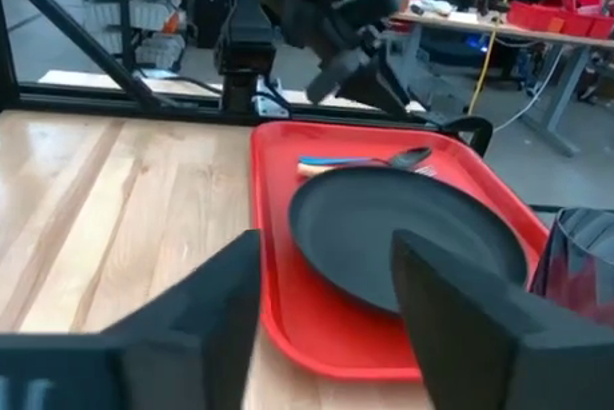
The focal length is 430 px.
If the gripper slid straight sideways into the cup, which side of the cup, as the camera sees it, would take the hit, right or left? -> left
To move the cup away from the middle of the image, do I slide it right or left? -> right
